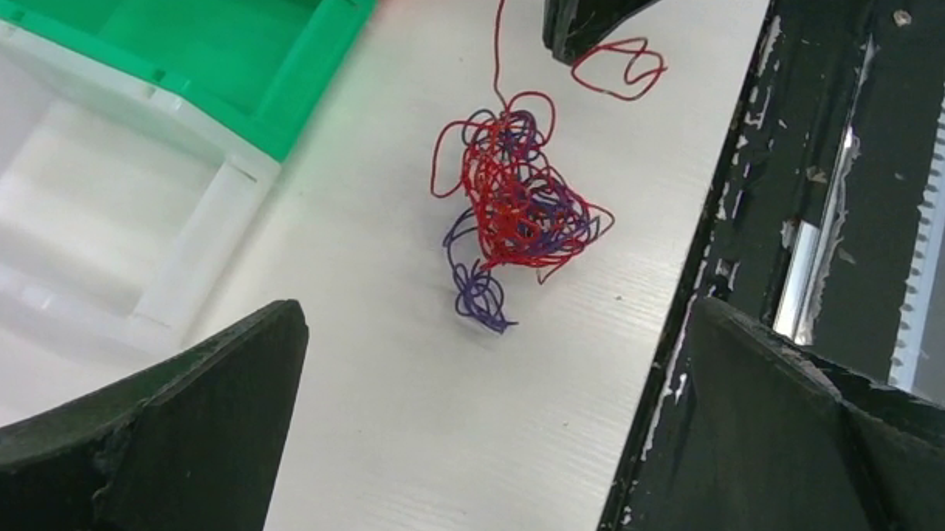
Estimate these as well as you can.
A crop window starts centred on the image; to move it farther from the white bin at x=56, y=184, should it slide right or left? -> Right
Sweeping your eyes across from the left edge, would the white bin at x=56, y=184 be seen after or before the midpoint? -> Before
